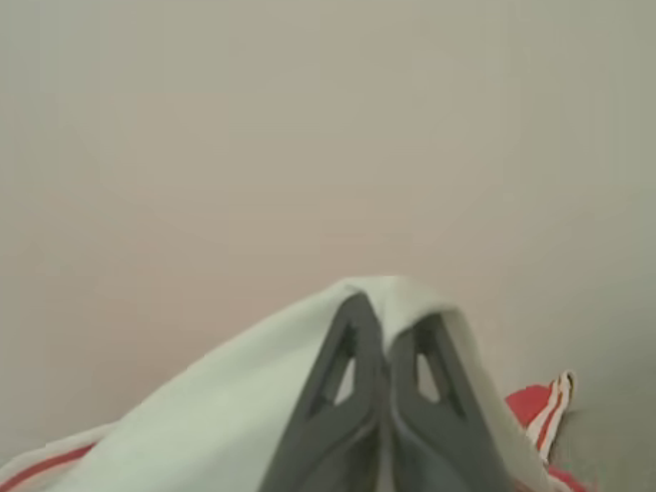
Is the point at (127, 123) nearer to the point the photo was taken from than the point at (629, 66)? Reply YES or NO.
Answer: NO
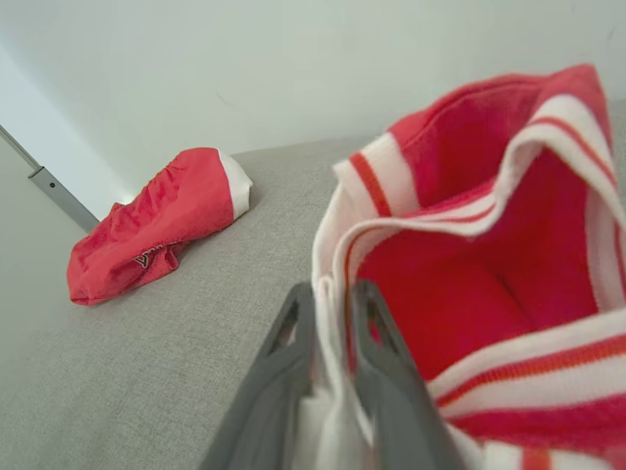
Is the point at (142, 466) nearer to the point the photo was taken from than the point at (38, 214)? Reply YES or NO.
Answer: YES
